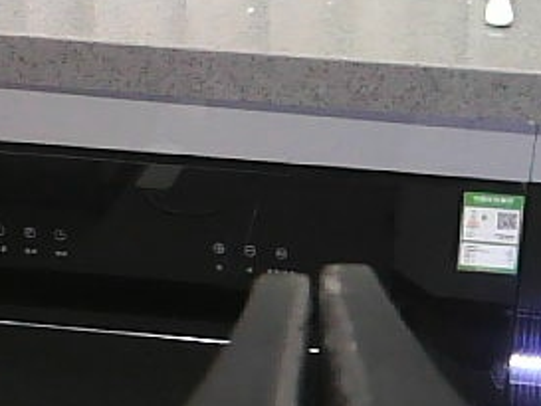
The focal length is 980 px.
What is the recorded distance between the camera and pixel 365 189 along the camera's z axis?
0.739 meters

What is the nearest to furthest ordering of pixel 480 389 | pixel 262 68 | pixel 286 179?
pixel 262 68
pixel 286 179
pixel 480 389

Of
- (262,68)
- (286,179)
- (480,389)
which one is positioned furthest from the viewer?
(480,389)

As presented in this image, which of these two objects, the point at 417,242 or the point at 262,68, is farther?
the point at 417,242

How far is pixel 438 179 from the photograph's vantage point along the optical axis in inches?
28.59

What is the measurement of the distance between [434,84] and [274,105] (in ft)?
0.384

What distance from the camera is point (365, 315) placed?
0.347 feet

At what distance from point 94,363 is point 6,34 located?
276mm

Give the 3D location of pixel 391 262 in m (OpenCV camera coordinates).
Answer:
(0.092, 0.045, 0.762)

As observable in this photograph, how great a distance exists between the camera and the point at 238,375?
9.4cm

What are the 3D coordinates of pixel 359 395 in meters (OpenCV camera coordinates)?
(0.008, 0.017, 0.091)

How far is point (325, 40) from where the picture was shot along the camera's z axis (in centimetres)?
72.8

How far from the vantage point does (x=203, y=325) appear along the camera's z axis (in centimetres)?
79.9

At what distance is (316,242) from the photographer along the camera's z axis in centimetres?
76.3

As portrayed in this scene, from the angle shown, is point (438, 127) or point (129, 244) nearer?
point (438, 127)

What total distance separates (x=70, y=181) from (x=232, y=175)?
0.413 feet

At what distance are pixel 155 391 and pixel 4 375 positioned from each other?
0.125m

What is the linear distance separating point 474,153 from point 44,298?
36.1 centimetres

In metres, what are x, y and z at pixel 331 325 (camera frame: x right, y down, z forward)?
(0.006, 0.013, 0.105)

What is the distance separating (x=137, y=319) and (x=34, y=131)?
0.563 feet

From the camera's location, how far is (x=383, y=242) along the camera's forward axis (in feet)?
2.478

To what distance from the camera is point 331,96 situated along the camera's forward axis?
0.699 m

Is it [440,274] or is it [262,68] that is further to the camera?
[440,274]
